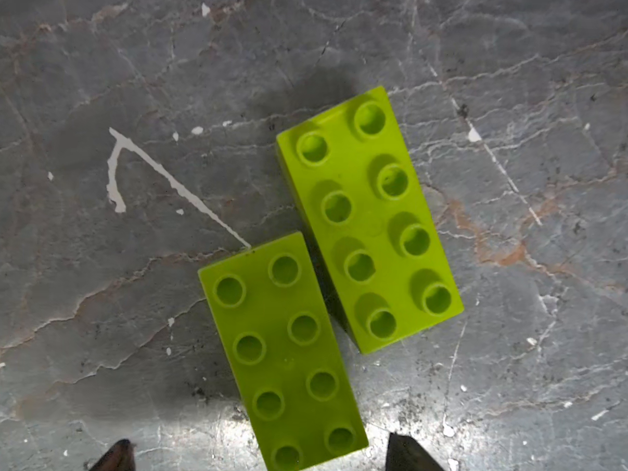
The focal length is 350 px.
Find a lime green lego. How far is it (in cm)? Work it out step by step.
Location: (343, 154)
Edges: (326, 111), (412, 333)
Size in pixels = sqrt((412 - 326)**2 + (333 - 111)**2) = 238 px
Actual size ~ 6.3 cm
Depth = focal length * actual size / size in pixels = 350 * 6.3 / 238 = 9.3 cm
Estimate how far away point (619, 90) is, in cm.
11.2
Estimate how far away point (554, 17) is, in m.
0.11
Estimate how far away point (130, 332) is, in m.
0.12
